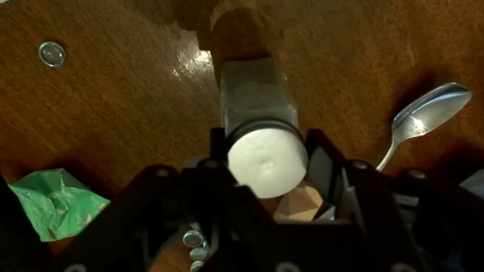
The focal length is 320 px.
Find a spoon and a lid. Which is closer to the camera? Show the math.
Spoon: pixel (429, 111), depth ~ 25.5 cm
Lid: pixel (268, 152), depth ~ 15.5 cm
Depths: 15.5 < 25.5
Closer: lid
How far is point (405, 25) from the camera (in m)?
0.24
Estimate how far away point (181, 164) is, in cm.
29.3
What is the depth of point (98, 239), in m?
0.09
